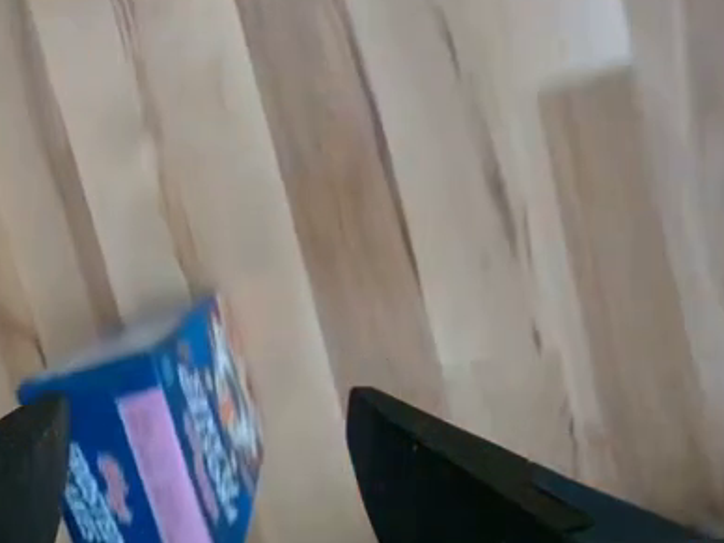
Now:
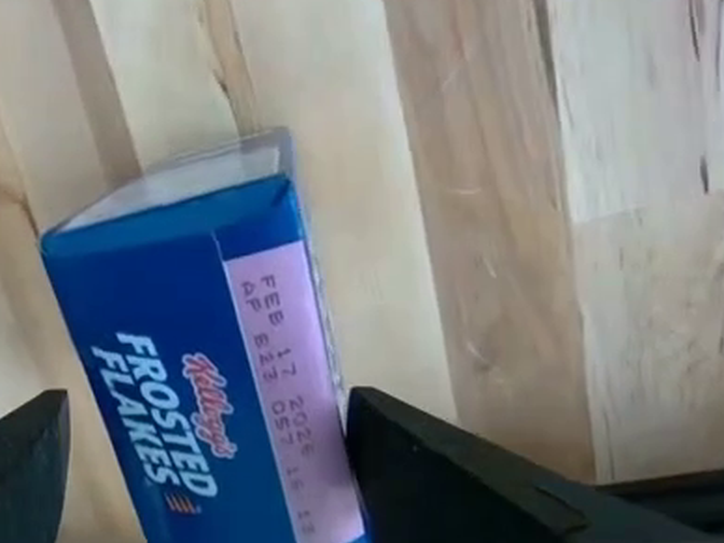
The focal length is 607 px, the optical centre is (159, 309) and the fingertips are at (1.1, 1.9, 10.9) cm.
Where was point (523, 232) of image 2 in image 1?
[406, 378]
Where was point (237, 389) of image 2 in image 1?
[130, 477]
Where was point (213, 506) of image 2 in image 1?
out of view
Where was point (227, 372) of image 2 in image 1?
[123, 467]
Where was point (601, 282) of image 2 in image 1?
[471, 414]
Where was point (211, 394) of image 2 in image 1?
[115, 481]
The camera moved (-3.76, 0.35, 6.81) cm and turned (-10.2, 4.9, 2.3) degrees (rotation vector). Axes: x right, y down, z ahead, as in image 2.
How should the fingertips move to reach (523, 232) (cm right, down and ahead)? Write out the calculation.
In image 1: (406, 378)
Lens distortion: small
Corrected for the turn = (406, 378) rotated by (10.2, -4.9, -2.3) degrees = (347, 260)
Parallax in x = 347 - 523 = -176 px
Pixels from centre = 347 - 159 = 188 px
Depth = (focal length * move right - pixels from centre * move ahead) / parallax = (607 * (-3.76) - 188 * 6.81) / (-176) = (-2282.32 - 1280.28) / (-176) = -3562.6 / (-176) = 20.2 cm
Right of the camera = (x - centre x) * depth / focal length = (523 - 159) * 20.2 / 607 = 12.1 cm
Down from the camera = (y - centre y) * depth / focal length = (232 - 309) * 20.2 / 607 = -2.6 cm
From the fingertips = (right, down, depth) - fingertips = (12.1, -2.6, 20.2) - (1.1, 1.9, 10.9) = (11.0, -4.5, 9.3) cm
If I closed now, would that point be between the fingertips? no
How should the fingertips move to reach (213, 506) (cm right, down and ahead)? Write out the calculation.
In image 1: out of view, so can't triangulate
Estimated depth ≈ 10.7 cm
Right of the camera = (x - centre x) * depth / focal length = (213 - 159) * 10.7 / 607 = 1.0 cm
Down from the camera = (y - centre y) * depth / focal length = (506 - 309) * 10.7 / 607 = 3.5 cm
From the fingertips = (right, down, depth) - fingertips = (1.0, 3.5, 10.7) - (1.1, 1.9, 10.9) = (-0.1, 1.6, -0.2) cm
If I closed now, would that point be between the fingertips? maybe
